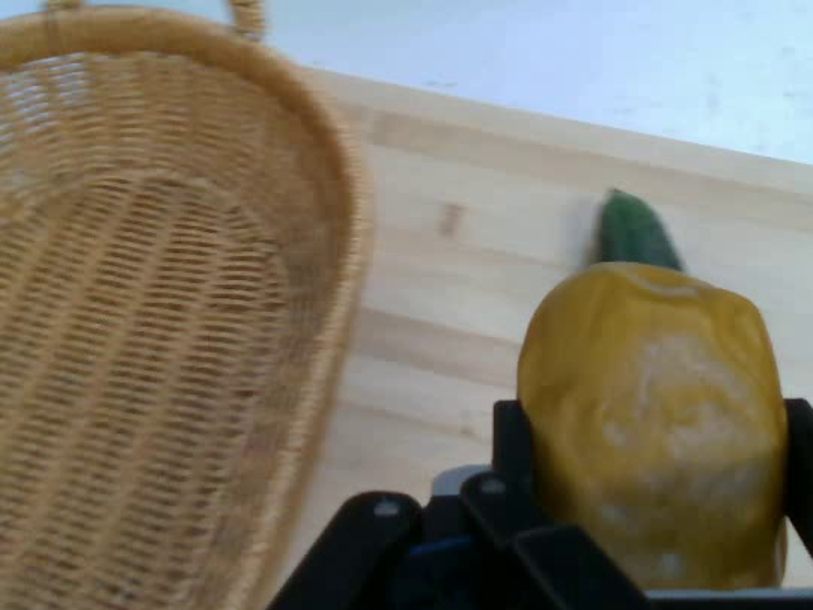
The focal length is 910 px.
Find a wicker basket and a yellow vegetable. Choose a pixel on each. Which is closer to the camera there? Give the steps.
Wicker basket: at (185, 195), depth ~ 45.9 cm
Yellow vegetable: at (651, 395), depth ~ 16.0 cm
Depths: 16.0 < 45.9
Closer: yellow vegetable
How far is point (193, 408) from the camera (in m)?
0.401
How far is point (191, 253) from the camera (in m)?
0.443
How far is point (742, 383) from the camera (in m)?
0.163
